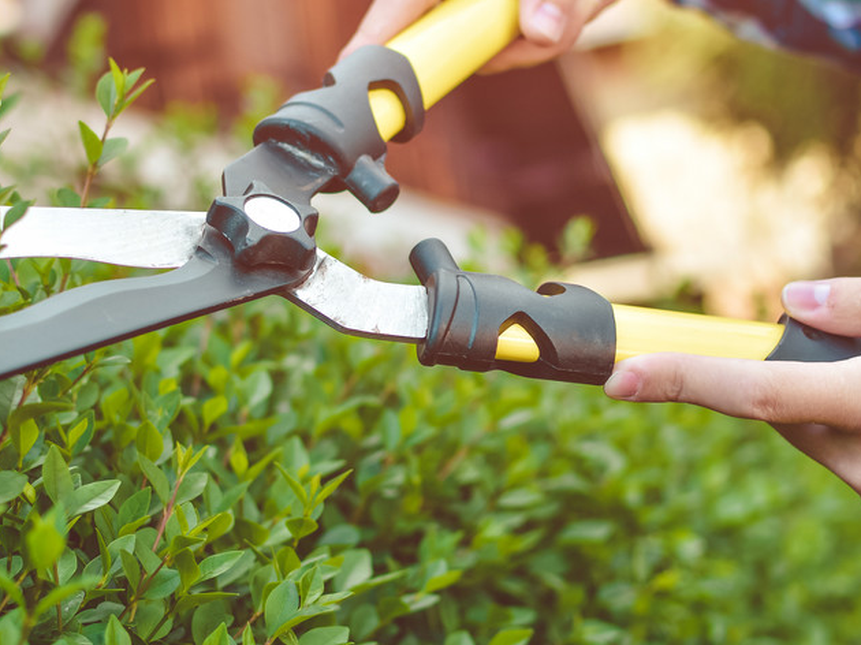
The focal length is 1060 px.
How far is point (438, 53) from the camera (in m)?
0.47
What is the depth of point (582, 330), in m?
0.37
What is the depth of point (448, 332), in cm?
35.9
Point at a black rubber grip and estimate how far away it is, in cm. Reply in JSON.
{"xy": [848, 349], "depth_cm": 38.8}
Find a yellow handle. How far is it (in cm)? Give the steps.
Location: (664, 335)
Opposite edges: (496, 342), (779, 332)
Size in pixels = sqrt((779 - 496)**2 + (342 - 332)**2) = 283 px
Real size ~ 10.2 cm
Distance = focal length * real size / size in pixels = 1060 * 10.2 / 283 = 38.2 cm
